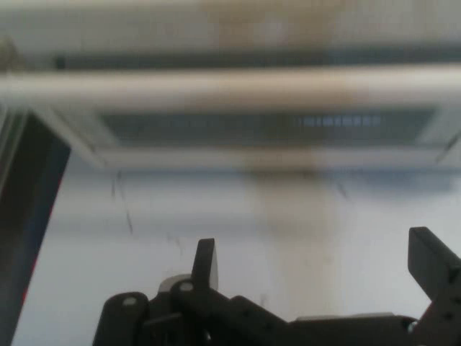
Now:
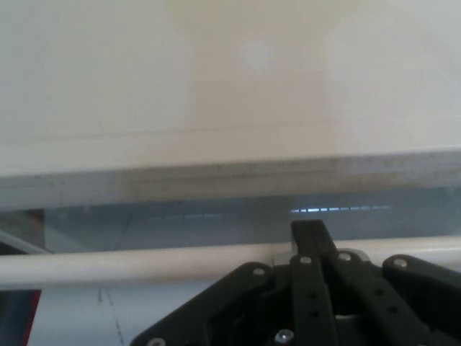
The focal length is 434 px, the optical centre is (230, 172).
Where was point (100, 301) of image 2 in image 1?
[113, 195]
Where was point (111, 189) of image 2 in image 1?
[126, 33]
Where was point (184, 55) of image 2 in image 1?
out of view
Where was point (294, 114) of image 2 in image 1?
out of view
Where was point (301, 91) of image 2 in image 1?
out of view
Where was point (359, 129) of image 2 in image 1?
out of view
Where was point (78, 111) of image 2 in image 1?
out of view
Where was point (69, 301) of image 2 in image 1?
[85, 195]
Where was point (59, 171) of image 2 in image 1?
[83, 9]
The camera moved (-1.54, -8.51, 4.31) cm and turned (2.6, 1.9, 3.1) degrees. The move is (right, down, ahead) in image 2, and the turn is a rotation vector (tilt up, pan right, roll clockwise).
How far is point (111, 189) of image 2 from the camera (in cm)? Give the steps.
Same point in image 1: (126, 33)
Lens distortion: small
Corrected for the turn = (126, 33) rotated by (-2.6, -1.9, -3.1) degrees = (105, 59)
Disparity in y = 59 - 189 = -130 px
Pixels from centre = 59 - 172 = -113 px
Depth = (focal length * move down - pixels from centre * move ahead) / disparity = (434 * (-8.51) - (-113) * 4.31) / (-130) = (-3693.34 - (-487.03)) / (-130) = -3206.31 / (-130) = 24.7 cm
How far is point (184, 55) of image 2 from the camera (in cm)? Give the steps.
Same point in image 1: out of view, so can't triangulate
Estimated depth ~ 27.4 cm
